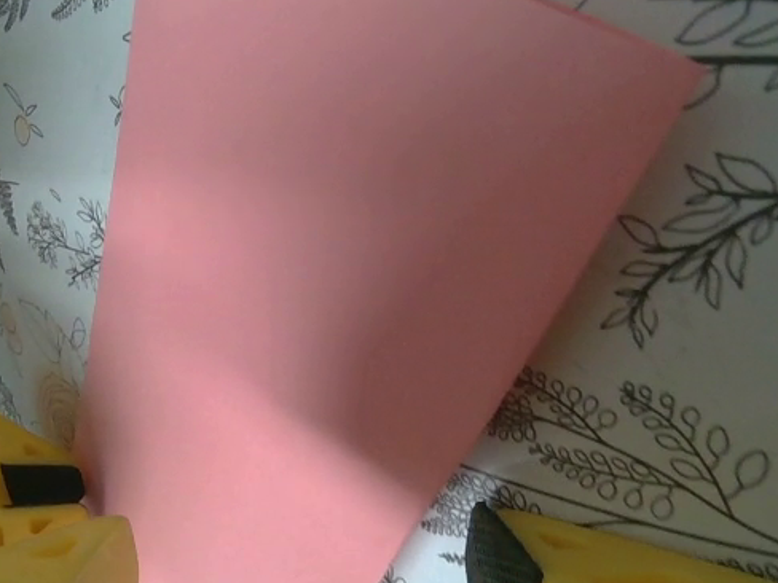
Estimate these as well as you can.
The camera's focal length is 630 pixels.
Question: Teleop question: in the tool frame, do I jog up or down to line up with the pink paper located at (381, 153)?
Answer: The gripper should go up.

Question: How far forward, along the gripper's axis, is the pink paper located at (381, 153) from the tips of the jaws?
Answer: 2 centimetres more.

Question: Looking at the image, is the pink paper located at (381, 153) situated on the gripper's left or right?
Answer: From what I can see, right.

